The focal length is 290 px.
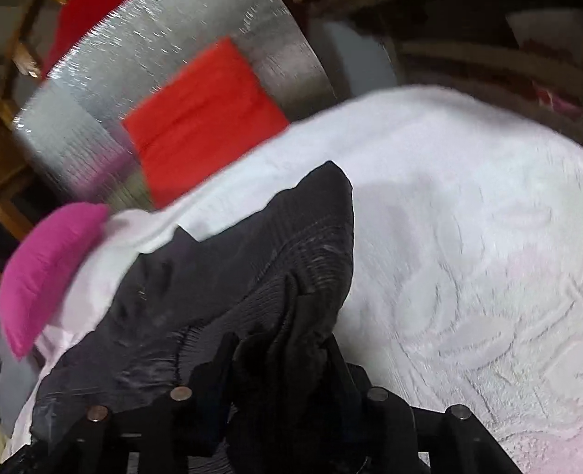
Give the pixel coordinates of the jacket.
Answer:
(251, 273)

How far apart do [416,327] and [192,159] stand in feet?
2.038

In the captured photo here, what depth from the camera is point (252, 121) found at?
62.9 centimetres

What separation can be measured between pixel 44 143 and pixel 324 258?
3.544ft

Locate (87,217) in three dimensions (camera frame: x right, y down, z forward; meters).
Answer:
(-0.404, -0.049, 0.461)

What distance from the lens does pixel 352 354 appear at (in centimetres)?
17.7

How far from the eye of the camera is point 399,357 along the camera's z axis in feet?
0.527

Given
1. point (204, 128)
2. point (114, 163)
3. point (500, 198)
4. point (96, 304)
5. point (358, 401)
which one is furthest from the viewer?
point (114, 163)

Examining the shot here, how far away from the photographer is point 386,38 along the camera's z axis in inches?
27.79

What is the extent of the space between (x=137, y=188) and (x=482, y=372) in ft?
3.413

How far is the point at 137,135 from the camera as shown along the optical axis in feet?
2.348

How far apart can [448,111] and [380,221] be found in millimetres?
236

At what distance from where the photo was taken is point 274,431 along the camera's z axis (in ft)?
0.292

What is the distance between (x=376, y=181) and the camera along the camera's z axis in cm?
28.7

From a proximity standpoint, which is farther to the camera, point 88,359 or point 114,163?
point 114,163

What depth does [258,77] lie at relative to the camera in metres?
0.750

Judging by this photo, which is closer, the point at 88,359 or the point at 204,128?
the point at 88,359

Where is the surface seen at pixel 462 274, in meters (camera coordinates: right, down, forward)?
(0.121, 0.024, 0.173)
